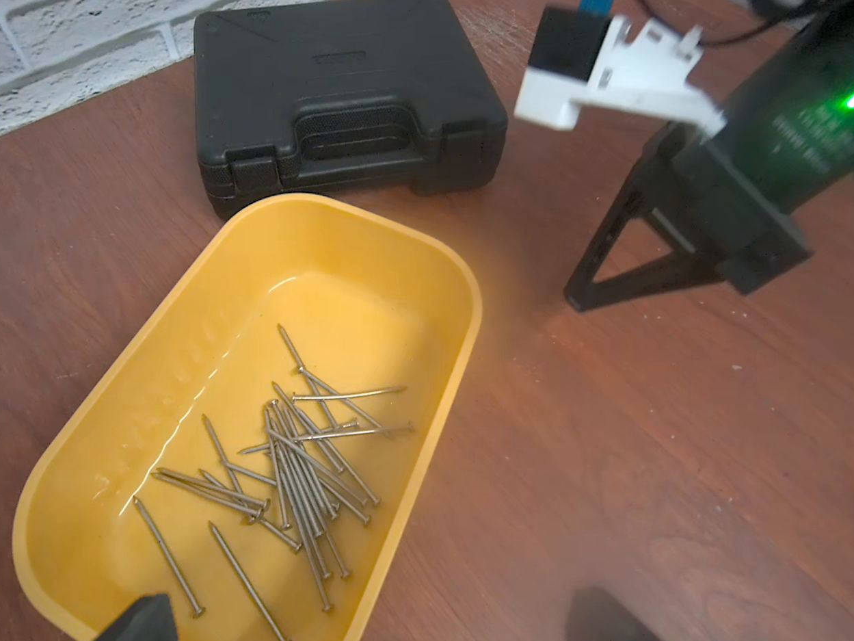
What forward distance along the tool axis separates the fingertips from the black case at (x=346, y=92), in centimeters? Approximately 33.2 cm
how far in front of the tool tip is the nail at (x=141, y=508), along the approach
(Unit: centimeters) Approximately 13.4 cm
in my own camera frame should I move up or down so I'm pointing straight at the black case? Up
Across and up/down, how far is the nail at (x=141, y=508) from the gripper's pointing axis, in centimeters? Left by 13.4 cm / down by 10.9 cm
